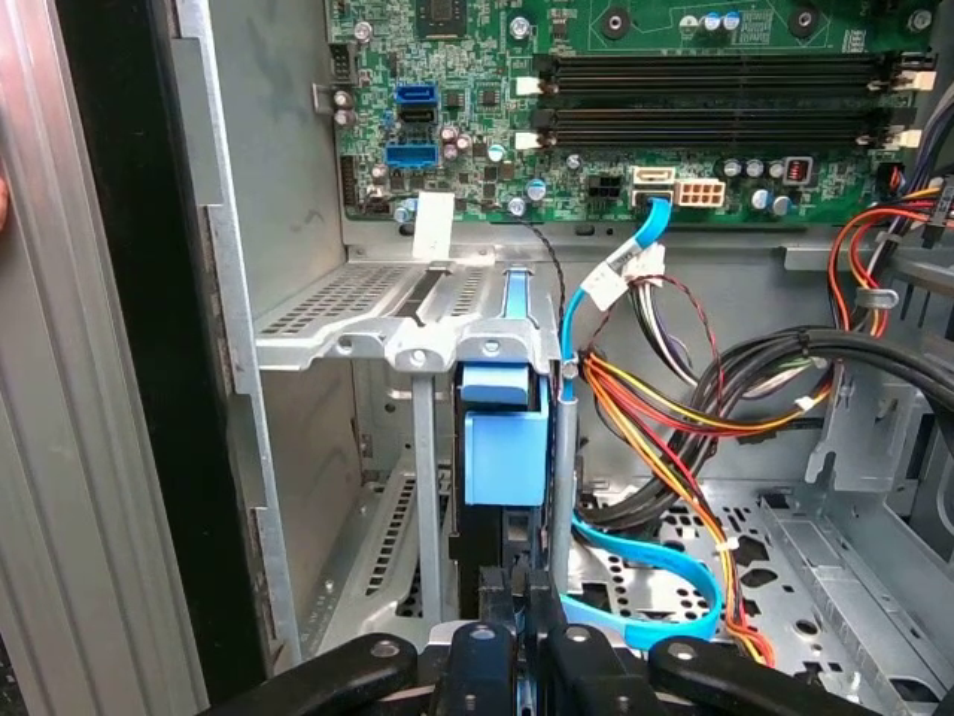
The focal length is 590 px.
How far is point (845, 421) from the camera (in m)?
0.248
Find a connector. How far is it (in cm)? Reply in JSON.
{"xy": [693, 193], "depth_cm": 25.2}
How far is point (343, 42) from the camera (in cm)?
24.9
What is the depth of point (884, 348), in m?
0.220
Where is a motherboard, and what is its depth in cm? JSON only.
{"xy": [756, 112], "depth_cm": 24.4}
